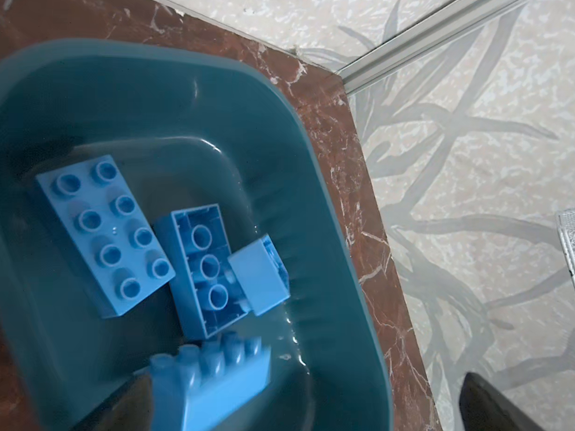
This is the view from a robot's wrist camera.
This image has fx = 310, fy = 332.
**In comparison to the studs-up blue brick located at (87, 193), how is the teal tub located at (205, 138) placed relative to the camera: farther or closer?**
farther

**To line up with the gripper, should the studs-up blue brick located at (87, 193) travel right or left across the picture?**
right

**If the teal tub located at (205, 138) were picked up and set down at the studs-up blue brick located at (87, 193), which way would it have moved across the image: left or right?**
left

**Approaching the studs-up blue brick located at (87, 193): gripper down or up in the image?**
up

